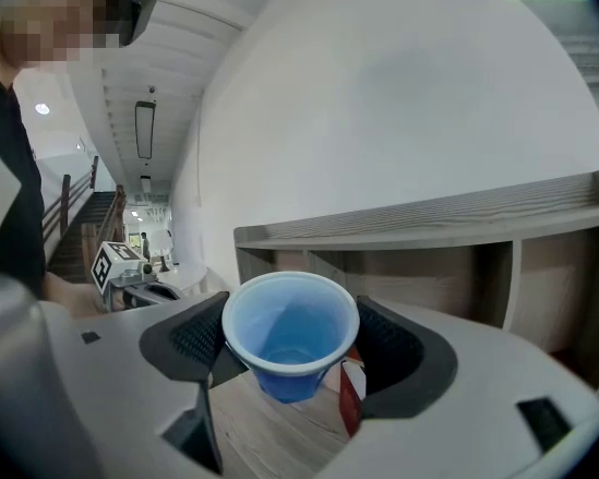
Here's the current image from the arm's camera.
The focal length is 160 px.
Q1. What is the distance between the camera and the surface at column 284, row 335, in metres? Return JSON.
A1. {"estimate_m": 0.11}

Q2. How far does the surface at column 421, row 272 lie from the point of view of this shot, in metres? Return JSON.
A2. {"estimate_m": 0.29}

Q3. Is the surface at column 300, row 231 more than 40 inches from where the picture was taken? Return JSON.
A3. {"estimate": false}

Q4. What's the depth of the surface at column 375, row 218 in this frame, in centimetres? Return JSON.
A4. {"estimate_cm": 32}

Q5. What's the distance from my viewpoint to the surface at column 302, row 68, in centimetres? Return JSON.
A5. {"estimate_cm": 38}

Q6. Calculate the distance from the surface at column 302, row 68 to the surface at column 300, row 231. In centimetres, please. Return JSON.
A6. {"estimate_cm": 56}

